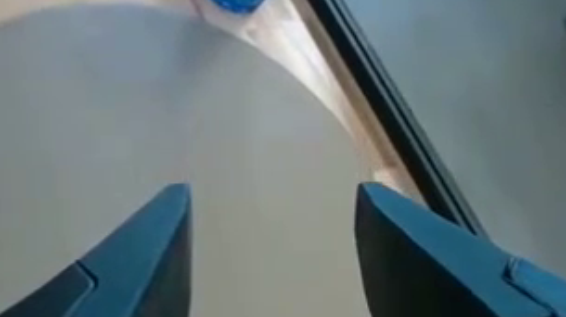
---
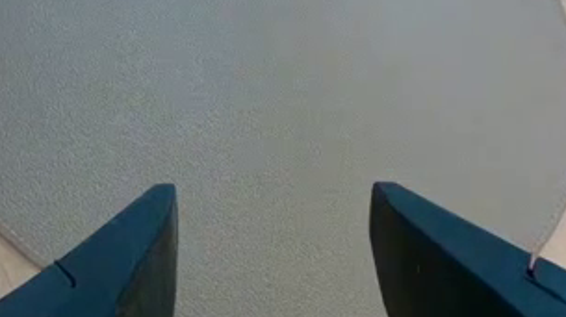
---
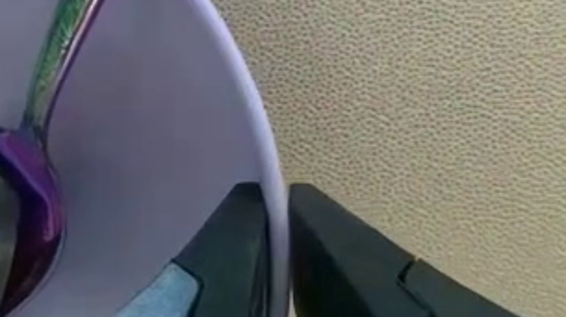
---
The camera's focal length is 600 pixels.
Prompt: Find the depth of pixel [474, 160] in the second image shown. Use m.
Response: 0.321 m

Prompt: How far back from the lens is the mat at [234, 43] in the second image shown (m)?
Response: 0.305 m

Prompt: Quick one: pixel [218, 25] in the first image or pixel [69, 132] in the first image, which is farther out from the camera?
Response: pixel [218, 25] in the first image

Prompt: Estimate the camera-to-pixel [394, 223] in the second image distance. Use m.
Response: 0.097 m

